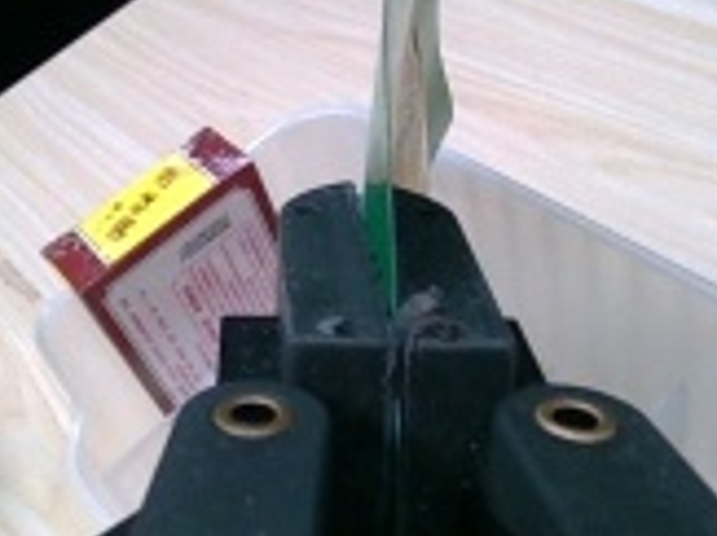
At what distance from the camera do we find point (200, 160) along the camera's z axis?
259mm

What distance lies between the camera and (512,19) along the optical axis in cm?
46.4

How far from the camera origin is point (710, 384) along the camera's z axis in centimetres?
25.7

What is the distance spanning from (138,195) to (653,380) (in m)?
0.15

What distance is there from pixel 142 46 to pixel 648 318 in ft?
1.20

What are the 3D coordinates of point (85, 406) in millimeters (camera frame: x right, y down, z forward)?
(-88, 44, 304)

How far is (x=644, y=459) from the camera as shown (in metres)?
0.07

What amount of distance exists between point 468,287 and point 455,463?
16mm

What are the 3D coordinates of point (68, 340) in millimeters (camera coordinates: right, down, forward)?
(-90, 22, 292)

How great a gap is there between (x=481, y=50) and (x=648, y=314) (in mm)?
228

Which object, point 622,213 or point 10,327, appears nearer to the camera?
point 622,213

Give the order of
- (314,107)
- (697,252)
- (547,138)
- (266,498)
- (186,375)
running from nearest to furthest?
(266,498), (186,375), (697,252), (547,138), (314,107)

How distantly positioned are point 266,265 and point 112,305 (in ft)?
0.17

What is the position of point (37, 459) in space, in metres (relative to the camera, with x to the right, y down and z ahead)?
(-0.125, 0.074, 0.368)

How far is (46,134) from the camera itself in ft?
1.65

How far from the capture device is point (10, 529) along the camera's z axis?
349 mm

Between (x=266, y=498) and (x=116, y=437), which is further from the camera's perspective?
(x=116, y=437)

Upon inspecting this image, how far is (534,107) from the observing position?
422 millimetres

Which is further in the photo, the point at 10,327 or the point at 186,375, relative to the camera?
the point at 10,327

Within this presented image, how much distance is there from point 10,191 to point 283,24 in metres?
0.17

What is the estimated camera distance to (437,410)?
78mm

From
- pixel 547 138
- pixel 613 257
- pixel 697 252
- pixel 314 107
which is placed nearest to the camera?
pixel 613 257

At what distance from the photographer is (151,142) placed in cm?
47.5
